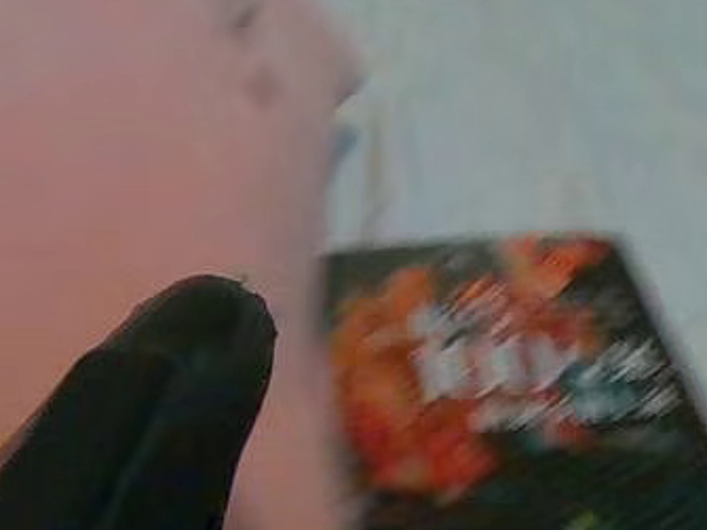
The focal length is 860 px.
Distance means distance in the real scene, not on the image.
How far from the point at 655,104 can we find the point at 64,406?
0.459 meters

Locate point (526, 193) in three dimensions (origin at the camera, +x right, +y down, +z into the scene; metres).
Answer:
(0.079, -0.032, 0.387)

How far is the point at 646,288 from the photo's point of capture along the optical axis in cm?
32.5

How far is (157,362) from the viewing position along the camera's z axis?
0.079 meters

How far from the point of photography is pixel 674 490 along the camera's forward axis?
0.812ft

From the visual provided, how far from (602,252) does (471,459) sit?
0.128 meters

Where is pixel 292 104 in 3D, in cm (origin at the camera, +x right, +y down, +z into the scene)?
(-1.8, -4.8, 26.2)

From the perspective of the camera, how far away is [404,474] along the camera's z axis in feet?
0.813

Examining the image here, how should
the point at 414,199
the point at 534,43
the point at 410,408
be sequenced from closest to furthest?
the point at 410,408, the point at 414,199, the point at 534,43

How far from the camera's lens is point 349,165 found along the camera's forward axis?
15.58 inches

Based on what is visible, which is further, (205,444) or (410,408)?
(410,408)

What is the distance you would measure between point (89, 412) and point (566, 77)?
1.525 ft

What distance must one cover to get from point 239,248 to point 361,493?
0.274ft

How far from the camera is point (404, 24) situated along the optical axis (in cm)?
54.2

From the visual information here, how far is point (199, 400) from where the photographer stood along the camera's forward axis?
0.080 metres

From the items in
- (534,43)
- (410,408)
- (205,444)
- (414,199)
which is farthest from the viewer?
(534,43)

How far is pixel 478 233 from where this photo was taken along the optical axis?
356 mm

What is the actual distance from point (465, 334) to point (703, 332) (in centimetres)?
9.5

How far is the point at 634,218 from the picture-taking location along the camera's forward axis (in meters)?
0.376

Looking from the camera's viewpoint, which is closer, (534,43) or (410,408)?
(410,408)

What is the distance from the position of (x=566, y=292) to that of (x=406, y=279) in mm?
61

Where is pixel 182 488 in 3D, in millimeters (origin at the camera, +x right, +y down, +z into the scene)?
(-14, 19, 76)
